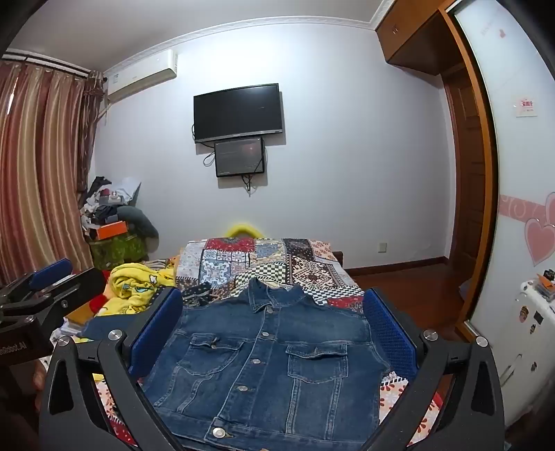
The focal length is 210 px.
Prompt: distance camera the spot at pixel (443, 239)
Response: 1755 millimetres

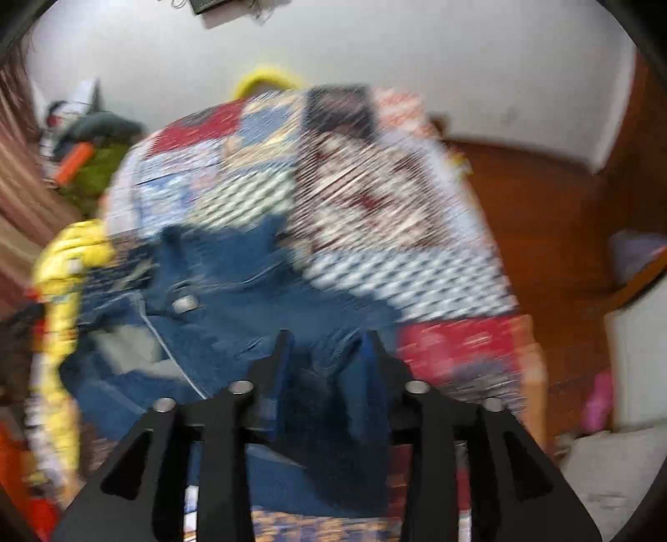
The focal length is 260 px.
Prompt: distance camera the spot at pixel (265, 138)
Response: 406 millimetres

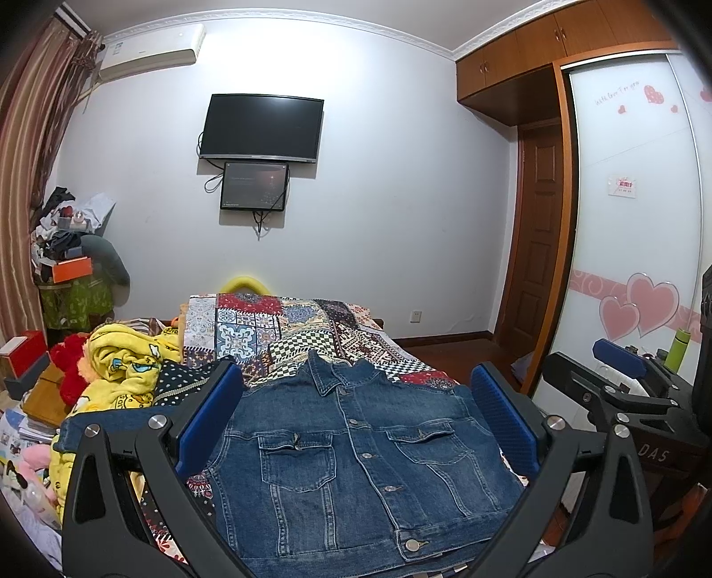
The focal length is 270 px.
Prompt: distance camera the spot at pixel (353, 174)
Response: 1684 millimetres

